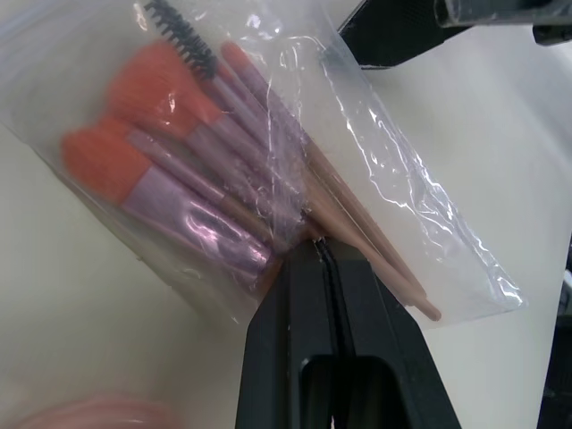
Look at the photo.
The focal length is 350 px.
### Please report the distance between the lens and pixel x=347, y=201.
10.3 centimeters

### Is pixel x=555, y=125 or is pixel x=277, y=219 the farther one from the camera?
pixel x=555, y=125

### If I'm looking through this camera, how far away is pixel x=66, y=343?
8.2 centimeters

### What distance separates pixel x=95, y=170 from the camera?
8.3 centimeters

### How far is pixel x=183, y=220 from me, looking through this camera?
8.7 centimeters

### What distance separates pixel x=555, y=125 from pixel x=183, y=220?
24.9 centimeters

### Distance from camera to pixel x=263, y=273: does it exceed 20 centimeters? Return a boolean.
false

